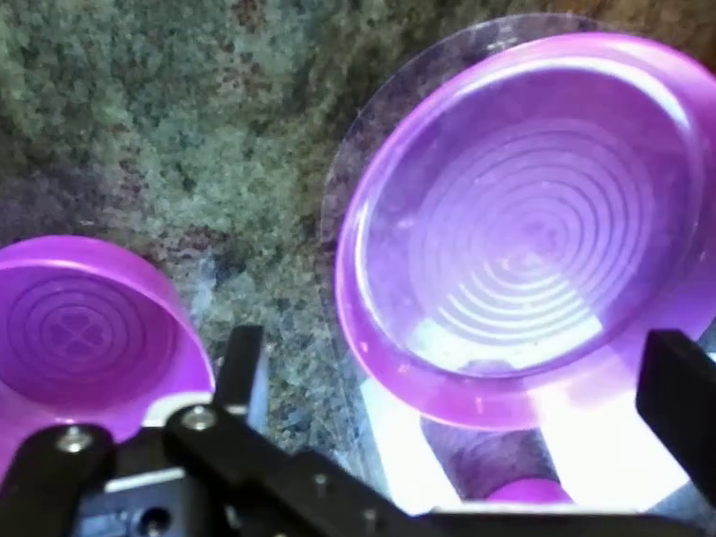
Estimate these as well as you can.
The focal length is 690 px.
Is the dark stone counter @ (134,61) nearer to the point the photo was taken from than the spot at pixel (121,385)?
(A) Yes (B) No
(A)
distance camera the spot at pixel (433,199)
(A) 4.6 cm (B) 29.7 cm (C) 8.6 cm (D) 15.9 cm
(B)
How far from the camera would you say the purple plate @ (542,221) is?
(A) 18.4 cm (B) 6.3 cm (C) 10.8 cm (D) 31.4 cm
(D)
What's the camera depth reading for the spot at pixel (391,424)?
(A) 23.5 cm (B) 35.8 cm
(B)
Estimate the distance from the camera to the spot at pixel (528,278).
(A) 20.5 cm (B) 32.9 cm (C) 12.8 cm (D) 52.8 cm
(B)
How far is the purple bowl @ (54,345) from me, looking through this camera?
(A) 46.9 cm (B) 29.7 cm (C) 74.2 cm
(B)
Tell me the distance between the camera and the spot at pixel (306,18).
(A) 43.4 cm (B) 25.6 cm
(B)
